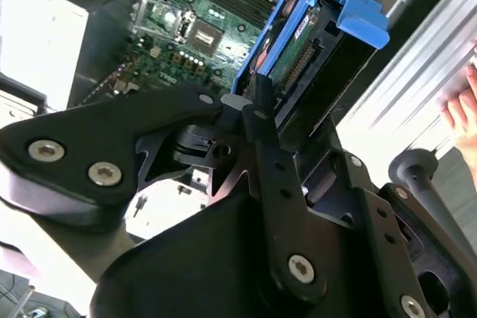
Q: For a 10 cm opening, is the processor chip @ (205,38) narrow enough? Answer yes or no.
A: yes
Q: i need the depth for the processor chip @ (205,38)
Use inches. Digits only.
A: 18
